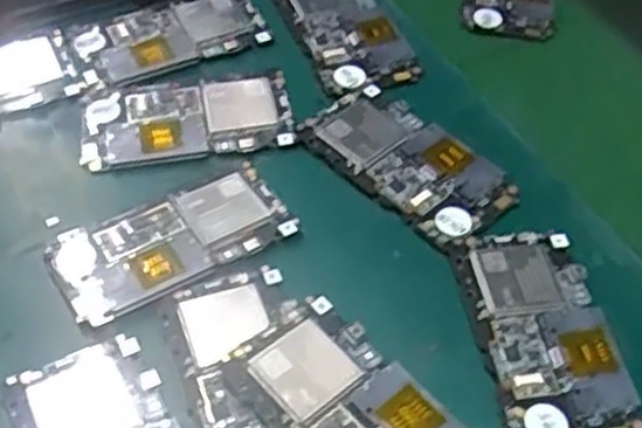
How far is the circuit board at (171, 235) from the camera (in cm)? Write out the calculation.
Opposite edges: (60, 290), (270, 189)
Real size: about 12.5 cm
Size in pixels = sqrt((270 - 60)^2 + (290 - 189)^2) = 233 px
Focal length: about 880 px
Distance from the camera = focal length * real size / size in pixels = 880 * 12.5 / 233 = 47.2 cm
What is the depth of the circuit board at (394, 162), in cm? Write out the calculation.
Opposite edges: (331, 105), (491, 225)
Real size: about 11.7 cm
Size in pixels = sqrt((491 - 331)^2 + (225 - 105)^2) = 200 px
Distance from the camera = focal length * real size / size in pixels = 880 * 11.7 / 200 = 51.5 cm
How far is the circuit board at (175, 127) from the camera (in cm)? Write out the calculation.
Opposite edges: (81, 134), (291, 107)
Real size: about 12.8 cm
Size in pixels = sqrt((291 - 81)^2 + (134 - 107)^2) = 212 px
Distance from the camera = focal length * real size / size in pixels = 880 * 12.8 / 212 = 53.1 cm
